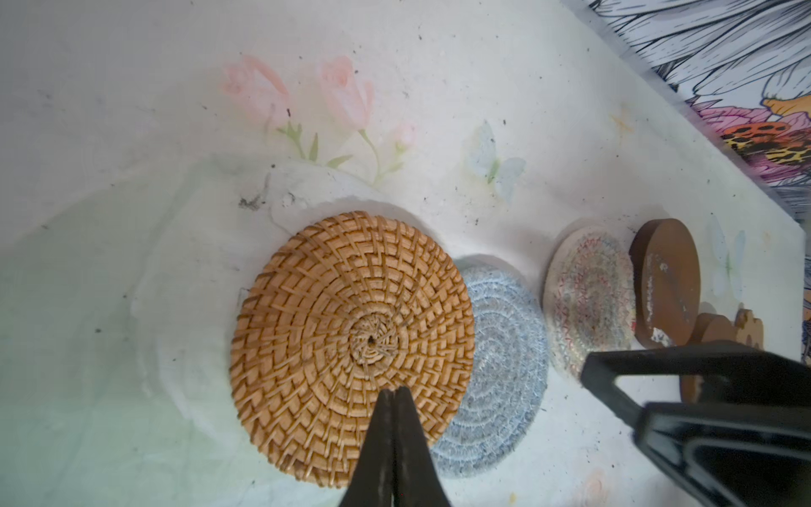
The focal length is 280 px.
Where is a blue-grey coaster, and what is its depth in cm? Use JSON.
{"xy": [502, 398], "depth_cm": 16.2}
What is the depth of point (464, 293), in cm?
14.4
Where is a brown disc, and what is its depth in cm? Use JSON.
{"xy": [663, 252], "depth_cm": 23.8}
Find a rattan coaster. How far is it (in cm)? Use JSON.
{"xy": [356, 317], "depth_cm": 12.2}
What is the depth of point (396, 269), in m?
0.130
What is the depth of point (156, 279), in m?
0.100
